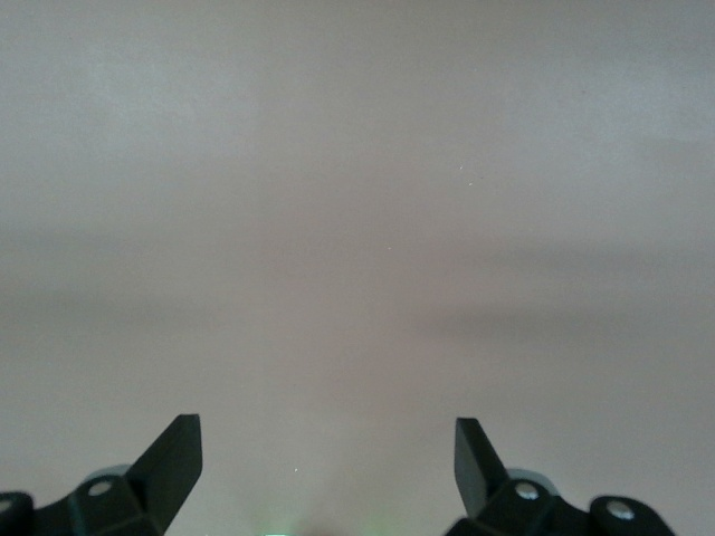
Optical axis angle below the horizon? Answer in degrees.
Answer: 76
